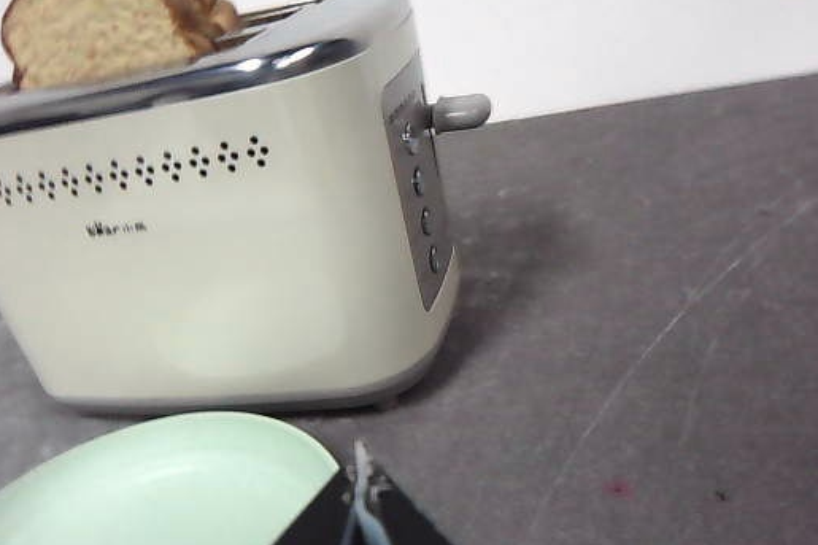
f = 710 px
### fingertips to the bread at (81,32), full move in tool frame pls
left by 5.0 in, then up by 3.4 in, then forward by 9.6 in

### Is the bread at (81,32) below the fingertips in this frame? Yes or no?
no

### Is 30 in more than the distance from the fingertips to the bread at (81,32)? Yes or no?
yes

